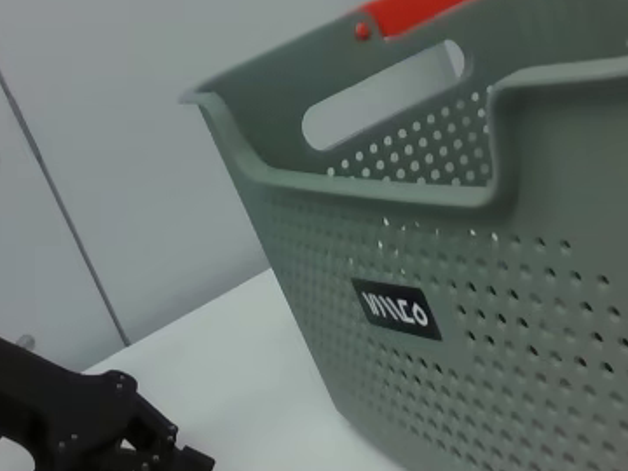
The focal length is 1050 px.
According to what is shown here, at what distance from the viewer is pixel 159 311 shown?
850 millimetres

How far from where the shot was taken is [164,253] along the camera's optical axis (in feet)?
2.771

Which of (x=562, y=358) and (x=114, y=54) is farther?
(x=114, y=54)

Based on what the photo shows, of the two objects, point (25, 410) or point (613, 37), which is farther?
point (613, 37)

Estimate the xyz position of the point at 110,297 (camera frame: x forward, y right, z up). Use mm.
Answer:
(830, -161, -49)

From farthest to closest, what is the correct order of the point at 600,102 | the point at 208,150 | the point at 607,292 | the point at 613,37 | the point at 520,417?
the point at 208,150 > the point at 613,37 > the point at 520,417 > the point at 607,292 > the point at 600,102

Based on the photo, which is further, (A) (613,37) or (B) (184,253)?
(B) (184,253)

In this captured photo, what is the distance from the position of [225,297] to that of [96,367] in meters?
0.115

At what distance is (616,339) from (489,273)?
48 millimetres

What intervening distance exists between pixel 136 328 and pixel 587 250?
59.3 cm

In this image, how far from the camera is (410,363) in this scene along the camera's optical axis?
424mm

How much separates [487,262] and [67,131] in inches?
20.67

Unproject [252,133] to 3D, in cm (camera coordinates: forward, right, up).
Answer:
(54.7, -3.2, 5.3)

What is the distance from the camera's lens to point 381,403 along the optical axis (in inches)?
18.82

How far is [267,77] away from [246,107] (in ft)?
0.068

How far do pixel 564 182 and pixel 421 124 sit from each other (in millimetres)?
324

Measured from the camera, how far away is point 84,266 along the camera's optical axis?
0.817 metres

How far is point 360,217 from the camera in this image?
395mm

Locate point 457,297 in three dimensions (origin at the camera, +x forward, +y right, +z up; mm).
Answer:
(364, 49, -21)

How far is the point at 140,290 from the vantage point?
0.840 metres

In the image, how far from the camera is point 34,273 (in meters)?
0.799

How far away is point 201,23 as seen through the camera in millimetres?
830

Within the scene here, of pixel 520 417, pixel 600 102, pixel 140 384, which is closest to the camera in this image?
pixel 600 102
